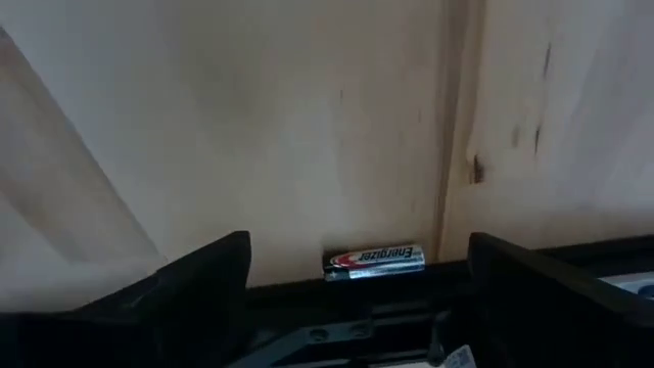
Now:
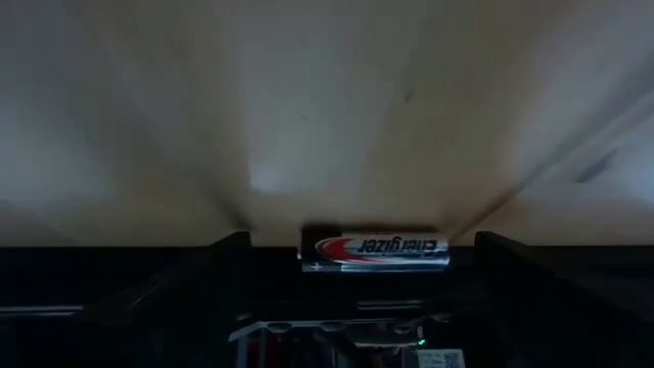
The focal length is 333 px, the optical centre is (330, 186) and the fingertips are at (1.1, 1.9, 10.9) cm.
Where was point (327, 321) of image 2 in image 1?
[354, 324]
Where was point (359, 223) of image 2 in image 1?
[360, 246]
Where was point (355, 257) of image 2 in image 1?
[358, 264]
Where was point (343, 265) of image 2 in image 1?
[350, 270]
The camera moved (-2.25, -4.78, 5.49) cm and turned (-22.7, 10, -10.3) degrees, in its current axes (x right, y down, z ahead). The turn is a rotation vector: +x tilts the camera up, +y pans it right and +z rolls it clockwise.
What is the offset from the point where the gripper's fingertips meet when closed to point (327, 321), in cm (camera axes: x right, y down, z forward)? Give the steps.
Same point in image 1: (354, 324)
Lens distortion: small
With the camera's turn undone = (354, 324) rotated by (22.7, -10, 10.3) degrees = (284, 182)
Shift in y = 182 - 321 = -139 px
Pixels from centre = 182 - 186 = -4 px
Depth = (focal length * move down - pixels from centre * move ahead) / shift = (333 * (-4.78) - (-4) * 5.49) / (-139) = (-1591.74 - (-21.96)) / (-139) = -1569.78 / (-139) = 11.3 cm
Right of the camera = (x - centre x) * depth / focal length = (327 - 330) * 11.3 / 333 = -0.1 cm
Down from the camera = (y - centre y) * depth / focal length = (321 - 186) * 11.3 / 333 = 4.6 cm
From the fingertips = (right, down, depth) - fingertips = (-0.1, 4.6, 11.3) - (1.1, 1.9, 10.9) = (-1.2, 2.7, 0.4) cm
Between the fingers? no
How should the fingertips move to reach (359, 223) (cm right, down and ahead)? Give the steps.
Same point in image 1: (360, 246)
Lens distortion: small
With the camera's turn undone = (360, 246) rotated by (22.7, -10, 10.3) degrees = (302, 112)
Shift in y = 112 - 223 = -111 px
Pixels from centre = 112 - 186 = -74 px
Depth = (focal length * move down - pixels from centre * move ahead) / shift = (333 * (-4.78) - (-74) * 5.49) / (-111) = (-1591.74 - (-406.26)) / (-111) = -1185.48 / (-111) = 10.7 cm
Right of the camera = (x - centre x) * depth / focal length = (359 - 330) * 10.7 / 333 = 0.9 cm
Down from the camera = (y - centre y) * depth / focal length = (223 - 186) * 10.7 / 333 = 1.2 cm
From the fingertips = (right, down, depth) - fingertips = (0.9, 1.2, 10.7) - (1.1, 1.9, 10.9) = (-0.2, -0.7, -0.2) cm
Between the fingers? yes
